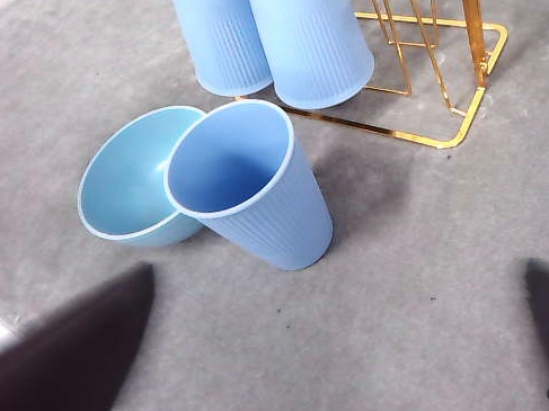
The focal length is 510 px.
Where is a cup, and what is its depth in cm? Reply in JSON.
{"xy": [238, 173], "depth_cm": 35.6}
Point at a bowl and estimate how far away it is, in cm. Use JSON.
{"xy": [125, 207], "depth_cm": 41.7}
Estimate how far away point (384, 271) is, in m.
0.337
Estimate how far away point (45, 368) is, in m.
0.084
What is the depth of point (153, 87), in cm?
54.3
